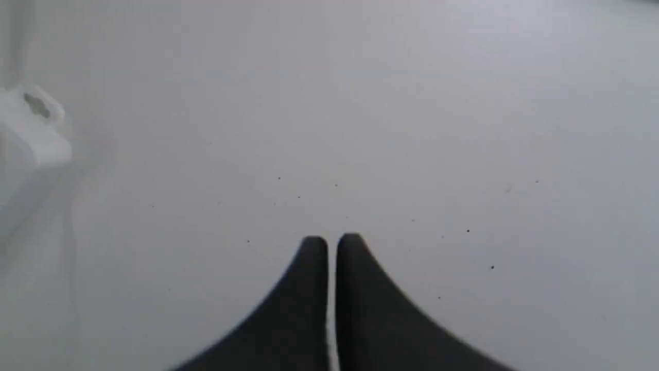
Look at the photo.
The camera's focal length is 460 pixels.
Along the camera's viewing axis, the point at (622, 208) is 9.5 in out.
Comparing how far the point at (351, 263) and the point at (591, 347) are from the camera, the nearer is the point at (351, 263).
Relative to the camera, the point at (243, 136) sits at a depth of 9.4 in.
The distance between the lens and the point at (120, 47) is 9.3 in.
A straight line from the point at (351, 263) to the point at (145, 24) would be 7.4 in long.
